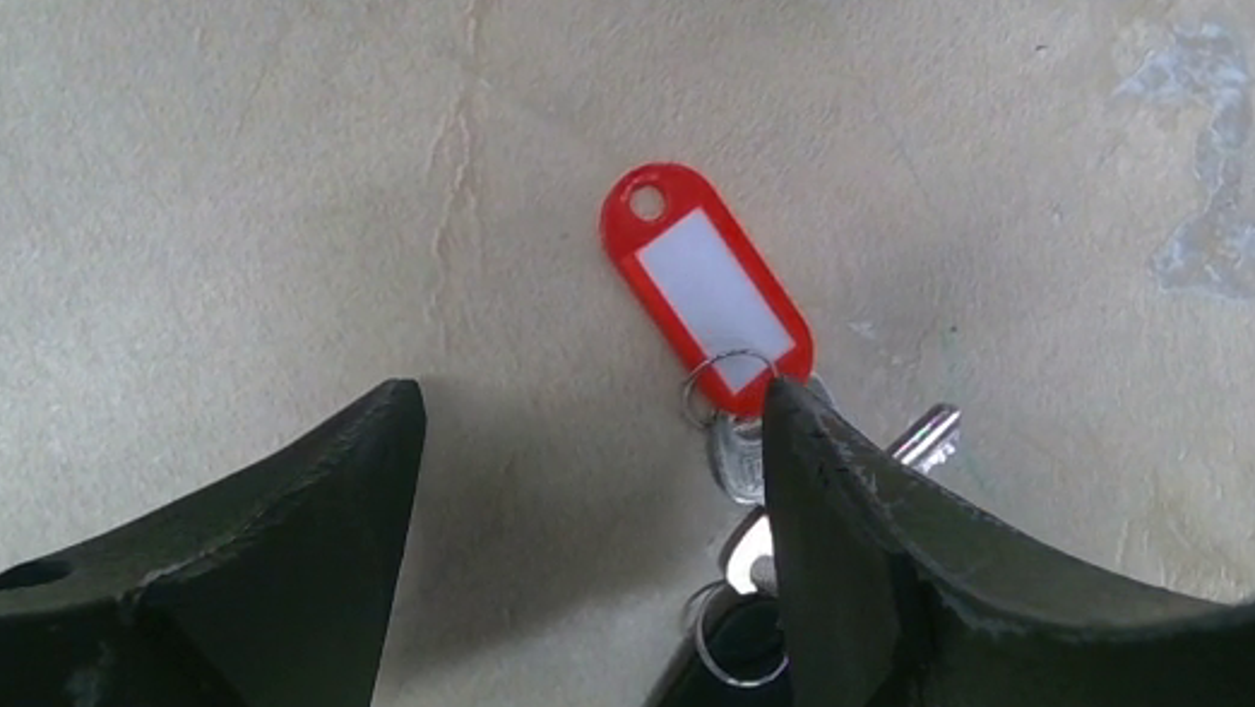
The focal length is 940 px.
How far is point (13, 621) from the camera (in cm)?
5.1
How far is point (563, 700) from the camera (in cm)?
16.1
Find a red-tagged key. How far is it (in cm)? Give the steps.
Position in the image: (674, 239)
Edges: (655, 319), (754, 250)
Size in pixels = √((754 - 655)² + (319 - 250)²) = 121 px
Real size ≈ 2.1 cm
Distance from the camera = focal length × real size / size in pixels = 940 × 2.1 / 121 = 16.3 cm
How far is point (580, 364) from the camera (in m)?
0.160
